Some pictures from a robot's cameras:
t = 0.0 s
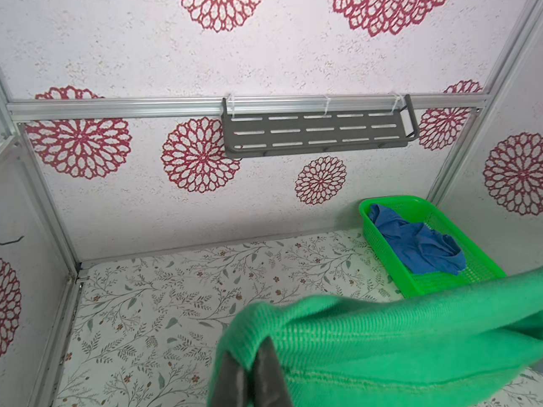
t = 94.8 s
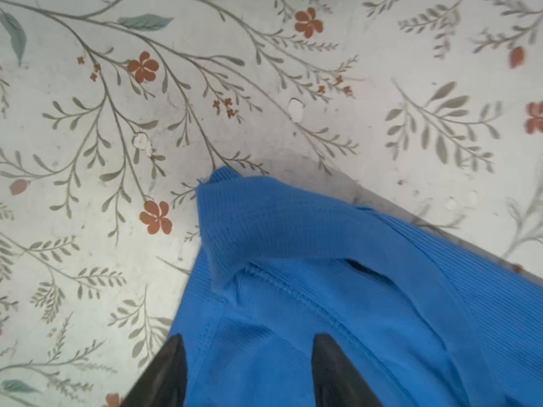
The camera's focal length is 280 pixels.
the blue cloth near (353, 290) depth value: 14.7 centimetres
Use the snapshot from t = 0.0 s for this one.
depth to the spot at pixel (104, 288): 71.1 centimetres
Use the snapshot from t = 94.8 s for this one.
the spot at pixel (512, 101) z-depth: 15.3 centimetres
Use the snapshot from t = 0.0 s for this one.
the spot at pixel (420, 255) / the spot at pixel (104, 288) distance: 89.1 centimetres
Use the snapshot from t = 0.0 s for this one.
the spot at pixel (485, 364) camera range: 18.9 centimetres
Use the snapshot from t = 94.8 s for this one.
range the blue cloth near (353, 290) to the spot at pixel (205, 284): 7.7 centimetres
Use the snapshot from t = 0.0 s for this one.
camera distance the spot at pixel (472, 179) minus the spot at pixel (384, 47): 26.9 centimetres
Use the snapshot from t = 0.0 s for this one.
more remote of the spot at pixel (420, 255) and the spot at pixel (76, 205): the spot at pixel (420, 255)
